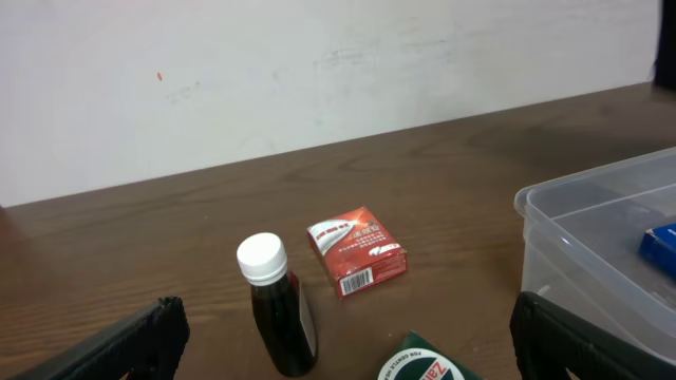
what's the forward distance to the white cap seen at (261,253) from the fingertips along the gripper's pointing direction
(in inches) 4.3 inches.
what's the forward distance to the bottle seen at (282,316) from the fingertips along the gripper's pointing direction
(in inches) 3.9 inches.
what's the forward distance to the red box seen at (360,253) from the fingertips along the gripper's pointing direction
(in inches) 7.4 inches.
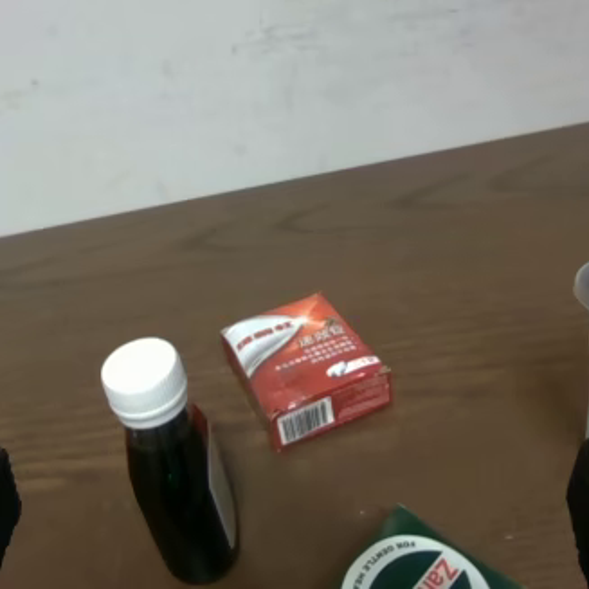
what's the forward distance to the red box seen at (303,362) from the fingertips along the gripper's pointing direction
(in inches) 7.7 inches.
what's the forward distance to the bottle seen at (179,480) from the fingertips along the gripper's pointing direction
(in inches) 3.9 inches.
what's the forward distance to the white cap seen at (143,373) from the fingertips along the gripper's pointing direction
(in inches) 4.3 inches.
